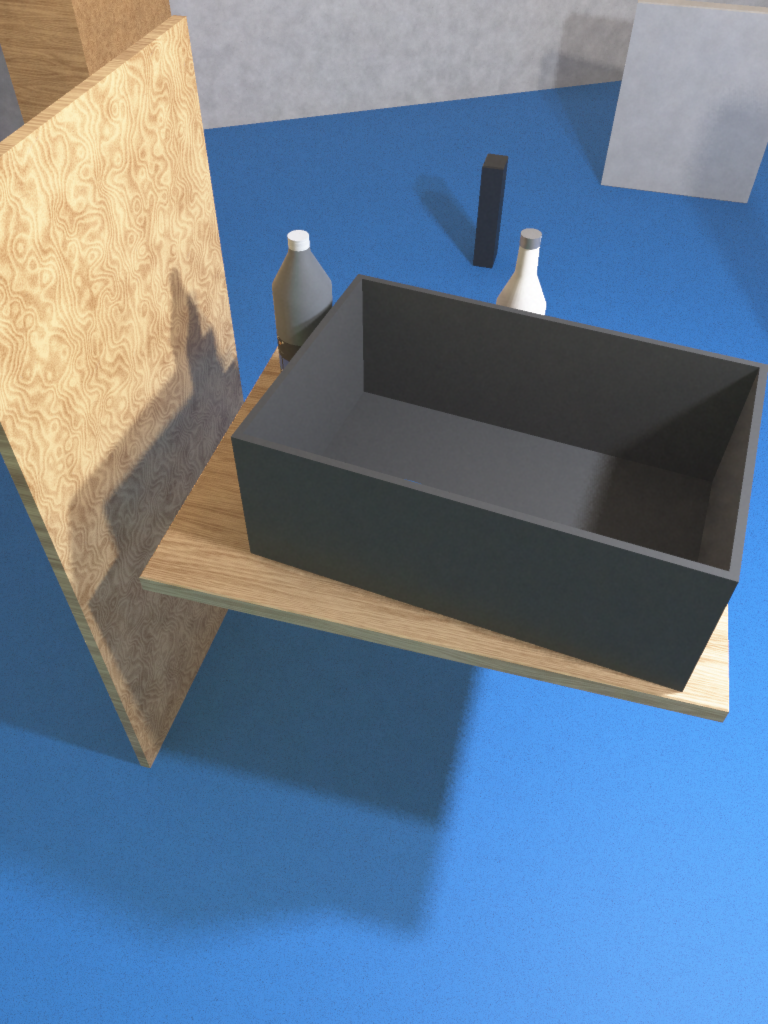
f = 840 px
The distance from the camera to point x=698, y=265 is 9.5 feet.
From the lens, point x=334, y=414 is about 4.3 feet away.
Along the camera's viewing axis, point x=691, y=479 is 4.2 feet out.
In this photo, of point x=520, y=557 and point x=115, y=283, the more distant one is point x=115, y=283.
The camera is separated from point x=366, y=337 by 4.4 feet.
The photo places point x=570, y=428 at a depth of 4.3 feet.
